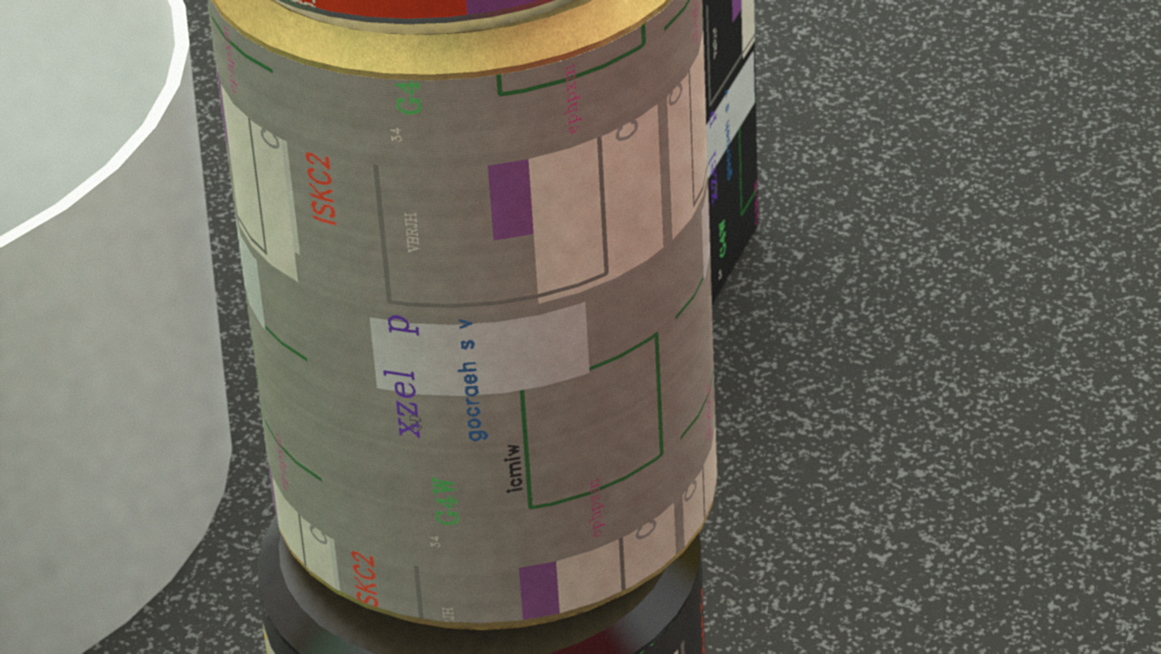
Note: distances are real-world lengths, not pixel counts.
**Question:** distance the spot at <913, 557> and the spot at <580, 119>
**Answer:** 31.1 centimetres

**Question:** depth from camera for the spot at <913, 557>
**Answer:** 76.1 centimetres

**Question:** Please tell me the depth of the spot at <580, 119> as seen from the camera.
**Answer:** 47.1 centimetres

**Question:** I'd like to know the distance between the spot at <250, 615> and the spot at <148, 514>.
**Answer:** 3.3 centimetres

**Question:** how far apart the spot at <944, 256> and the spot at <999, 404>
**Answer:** 6.5 centimetres

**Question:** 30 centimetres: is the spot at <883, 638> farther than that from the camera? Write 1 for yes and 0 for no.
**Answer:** 1

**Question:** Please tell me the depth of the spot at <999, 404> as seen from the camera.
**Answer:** 80.7 centimetres

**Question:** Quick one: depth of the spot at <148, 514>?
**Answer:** 75.0 centimetres

